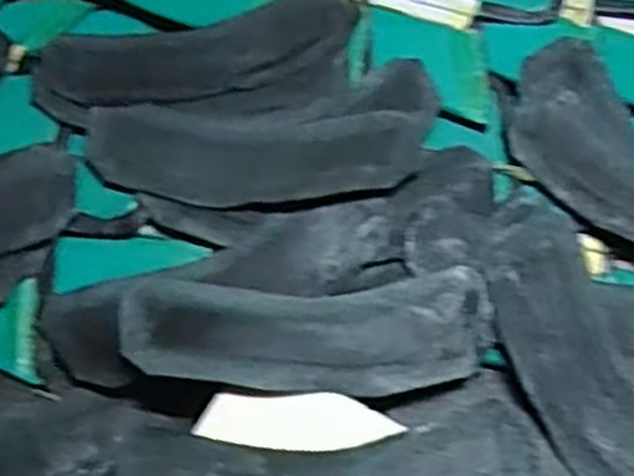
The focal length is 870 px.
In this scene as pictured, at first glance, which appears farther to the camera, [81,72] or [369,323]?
[81,72]

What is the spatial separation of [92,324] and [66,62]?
14.1 centimetres

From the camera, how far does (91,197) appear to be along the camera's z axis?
37.6 cm

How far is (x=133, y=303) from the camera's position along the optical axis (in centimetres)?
34.9

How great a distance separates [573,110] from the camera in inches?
16.24

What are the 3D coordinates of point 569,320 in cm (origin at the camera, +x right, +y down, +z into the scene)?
(10.5, 3.4, 36.2)

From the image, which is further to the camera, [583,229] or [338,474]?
[583,229]

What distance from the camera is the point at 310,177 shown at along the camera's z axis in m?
0.380

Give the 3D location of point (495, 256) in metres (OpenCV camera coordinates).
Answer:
(0.076, 0.008, 0.373)

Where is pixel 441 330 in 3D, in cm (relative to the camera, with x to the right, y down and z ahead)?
(5.1, 3.8, 35.6)

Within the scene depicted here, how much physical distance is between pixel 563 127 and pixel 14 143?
25.2cm

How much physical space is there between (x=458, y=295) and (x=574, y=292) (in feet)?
0.162

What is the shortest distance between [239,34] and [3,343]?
0.623ft

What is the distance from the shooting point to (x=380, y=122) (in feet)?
1.322

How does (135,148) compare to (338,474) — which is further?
(135,148)

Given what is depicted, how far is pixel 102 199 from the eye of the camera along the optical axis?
0.376 meters

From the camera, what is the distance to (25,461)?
315 millimetres

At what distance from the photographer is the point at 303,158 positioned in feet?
1.263

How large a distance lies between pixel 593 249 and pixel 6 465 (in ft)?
0.831

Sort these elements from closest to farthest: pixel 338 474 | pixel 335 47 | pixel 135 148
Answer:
1. pixel 338 474
2. pixel 135 148
3. pixel 335 47

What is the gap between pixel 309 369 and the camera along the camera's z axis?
335 mm

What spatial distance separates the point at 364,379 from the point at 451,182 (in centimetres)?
10.1

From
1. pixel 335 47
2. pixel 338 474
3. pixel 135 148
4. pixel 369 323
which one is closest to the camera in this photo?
pixel 338 474
